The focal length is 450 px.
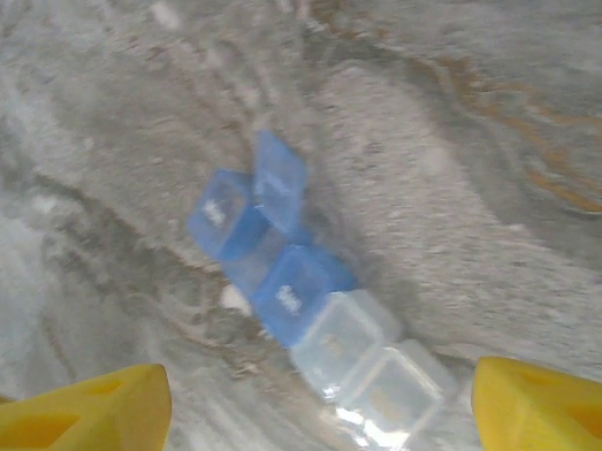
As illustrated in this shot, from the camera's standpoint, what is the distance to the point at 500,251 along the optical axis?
0.528 ft

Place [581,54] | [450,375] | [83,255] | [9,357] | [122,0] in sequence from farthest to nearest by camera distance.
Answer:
[9,357], [83,255], [122,0], [450,375], [581,54]

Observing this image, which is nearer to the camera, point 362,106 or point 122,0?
point 362,106

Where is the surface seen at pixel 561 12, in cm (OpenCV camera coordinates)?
(8.9, -7.3, 14.7)

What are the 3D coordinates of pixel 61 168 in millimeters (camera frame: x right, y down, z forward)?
(-188, -45, 357)

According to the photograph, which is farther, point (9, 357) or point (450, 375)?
point (9, 357)

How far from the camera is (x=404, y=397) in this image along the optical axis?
166 millimetres

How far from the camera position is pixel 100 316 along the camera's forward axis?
0.323m

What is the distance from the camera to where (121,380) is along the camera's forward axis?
0.084 m

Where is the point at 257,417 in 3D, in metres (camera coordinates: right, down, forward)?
(-0.022, 0.099, 0.234)

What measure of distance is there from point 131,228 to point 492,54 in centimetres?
23.8

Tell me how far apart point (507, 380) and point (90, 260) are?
316 millimetres

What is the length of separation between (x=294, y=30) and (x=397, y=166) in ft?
0.292

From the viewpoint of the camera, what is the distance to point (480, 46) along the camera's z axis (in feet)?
0.536

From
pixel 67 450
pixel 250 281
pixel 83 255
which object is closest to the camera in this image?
pixel 67 450

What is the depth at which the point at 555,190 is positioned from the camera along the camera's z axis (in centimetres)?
15.0

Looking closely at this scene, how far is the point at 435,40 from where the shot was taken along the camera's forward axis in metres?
0.174

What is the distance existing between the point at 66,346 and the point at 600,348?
1.157 ft

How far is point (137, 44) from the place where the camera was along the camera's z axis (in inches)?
11.59

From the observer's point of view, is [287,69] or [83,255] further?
[83,255]

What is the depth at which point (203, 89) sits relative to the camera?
10.09 inches

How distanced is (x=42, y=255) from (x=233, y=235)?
246 millimetres

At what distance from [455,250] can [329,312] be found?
0.054 m
